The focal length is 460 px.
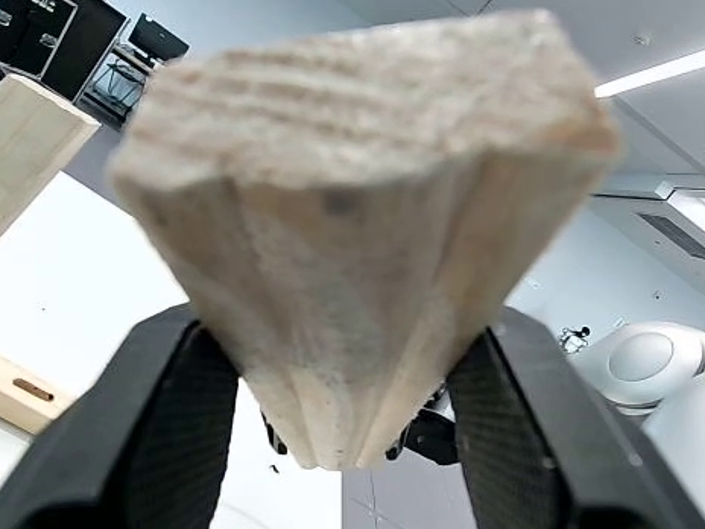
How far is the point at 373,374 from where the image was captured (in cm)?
7.7

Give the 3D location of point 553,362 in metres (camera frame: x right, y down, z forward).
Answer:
(0.028, 0.014, 0.065)

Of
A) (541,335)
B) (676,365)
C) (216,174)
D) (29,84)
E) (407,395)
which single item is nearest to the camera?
(216,174)

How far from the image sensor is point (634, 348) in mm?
278

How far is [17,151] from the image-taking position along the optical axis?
0.197m

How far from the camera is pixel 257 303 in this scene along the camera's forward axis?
63mm

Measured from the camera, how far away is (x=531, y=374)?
0.064 m

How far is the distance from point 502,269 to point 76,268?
59.4 centimetres

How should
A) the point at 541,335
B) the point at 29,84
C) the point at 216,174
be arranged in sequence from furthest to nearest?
the point at 29,84
the point at 541,335
the point at 216,174

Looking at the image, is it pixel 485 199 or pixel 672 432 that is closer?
pixel 485 199

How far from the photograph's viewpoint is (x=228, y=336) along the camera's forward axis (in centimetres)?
7.3

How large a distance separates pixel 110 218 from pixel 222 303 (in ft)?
2.512

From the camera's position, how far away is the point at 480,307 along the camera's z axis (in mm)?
67

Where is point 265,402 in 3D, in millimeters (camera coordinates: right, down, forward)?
(-19, 30, 98)

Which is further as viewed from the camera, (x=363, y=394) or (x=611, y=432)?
(x=363, y=394)

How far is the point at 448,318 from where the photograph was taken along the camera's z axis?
0.222ft

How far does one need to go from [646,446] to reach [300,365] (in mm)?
48

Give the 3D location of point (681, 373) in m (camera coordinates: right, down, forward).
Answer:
(0.177, 0.059, 0.255)

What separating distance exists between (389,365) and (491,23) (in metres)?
0.050

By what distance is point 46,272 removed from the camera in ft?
1.621

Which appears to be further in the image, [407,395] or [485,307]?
[407,395]

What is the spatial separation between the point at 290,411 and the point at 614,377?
247 mm

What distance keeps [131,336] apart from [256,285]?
25 millimetres
